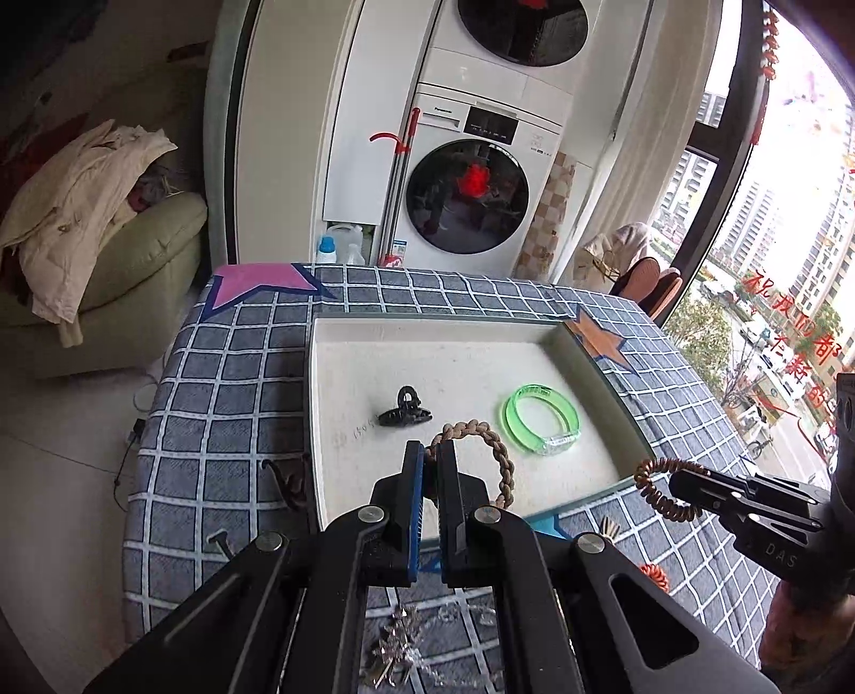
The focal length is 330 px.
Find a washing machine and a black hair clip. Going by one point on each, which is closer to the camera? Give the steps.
Washing machine: pixel (479, 165), depth ~ 108.8 cm
Black hair clip: pixel (407, 413), depth ~ 26.0 cm
Comparison: 26.0 < 108.8
Answer: black hair clip
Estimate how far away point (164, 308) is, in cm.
64.6
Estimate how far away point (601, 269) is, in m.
1.039
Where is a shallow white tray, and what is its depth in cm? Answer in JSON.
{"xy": [464, 367], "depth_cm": 33.5}
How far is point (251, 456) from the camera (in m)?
0.217
